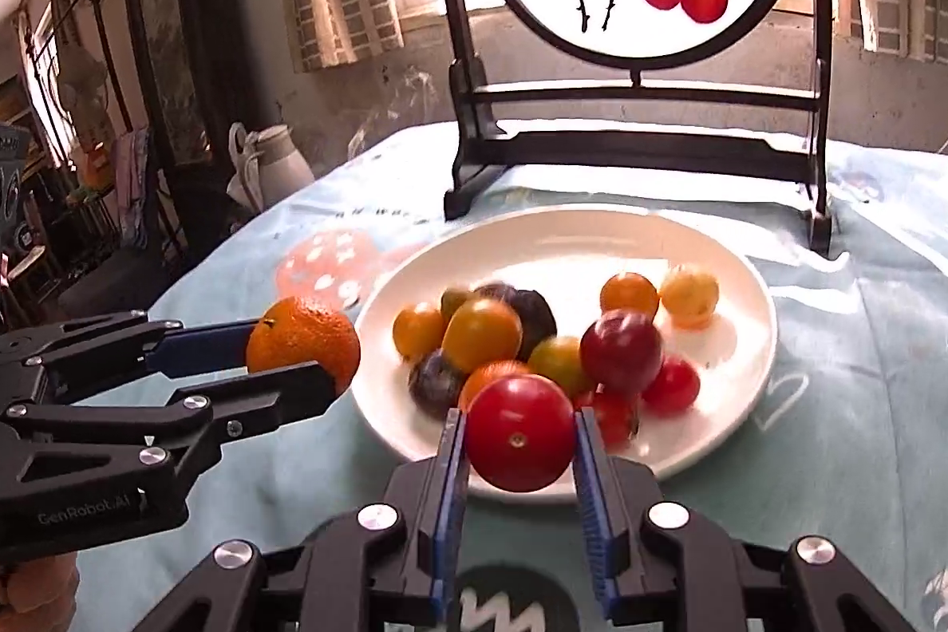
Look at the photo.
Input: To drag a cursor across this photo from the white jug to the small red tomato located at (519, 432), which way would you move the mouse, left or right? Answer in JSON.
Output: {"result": "right"}
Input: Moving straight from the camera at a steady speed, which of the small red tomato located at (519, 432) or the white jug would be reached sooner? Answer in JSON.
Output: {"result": "the small red tomato"}
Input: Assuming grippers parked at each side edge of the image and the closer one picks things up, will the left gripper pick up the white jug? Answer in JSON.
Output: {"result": "yes"}
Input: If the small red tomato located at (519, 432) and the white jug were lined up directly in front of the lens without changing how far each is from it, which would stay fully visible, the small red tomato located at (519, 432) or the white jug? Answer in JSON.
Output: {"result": "the small red tomato"}
